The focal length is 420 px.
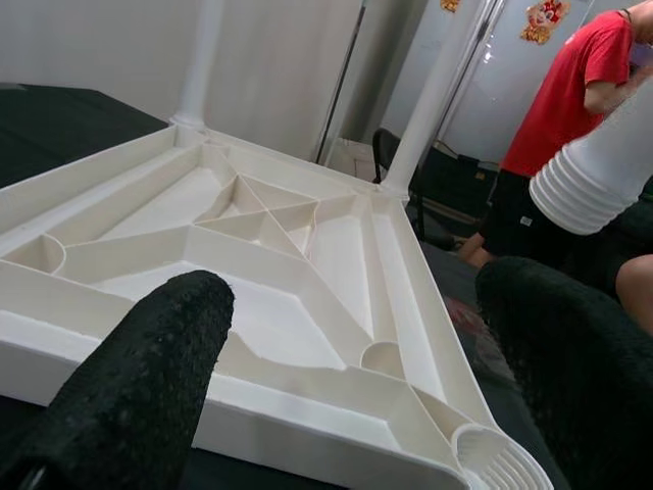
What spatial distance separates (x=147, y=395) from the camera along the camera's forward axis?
0.199ft

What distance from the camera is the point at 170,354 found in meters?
0.07

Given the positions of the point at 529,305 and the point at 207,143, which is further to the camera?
the point at 207,143

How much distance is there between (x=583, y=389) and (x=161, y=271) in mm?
256

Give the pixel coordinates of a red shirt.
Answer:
(572, 101)

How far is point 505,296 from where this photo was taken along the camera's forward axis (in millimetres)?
91

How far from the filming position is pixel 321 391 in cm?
21.4

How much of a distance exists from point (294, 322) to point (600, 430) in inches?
8.74

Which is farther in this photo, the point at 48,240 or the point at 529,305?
the point at 48,240

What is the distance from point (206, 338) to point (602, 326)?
0.07 metres

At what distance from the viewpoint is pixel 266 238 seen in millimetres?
344

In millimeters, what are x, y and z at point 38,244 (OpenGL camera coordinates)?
(-159, 1, -223)

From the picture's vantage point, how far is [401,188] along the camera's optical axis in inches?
22.86

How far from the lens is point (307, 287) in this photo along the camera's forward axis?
0.994ft

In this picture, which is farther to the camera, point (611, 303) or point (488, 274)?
point (488, 274)

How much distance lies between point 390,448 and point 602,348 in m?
0.14

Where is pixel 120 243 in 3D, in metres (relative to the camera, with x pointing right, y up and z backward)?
(-0.124, 0.001, -0.246)

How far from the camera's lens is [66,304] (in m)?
0.19
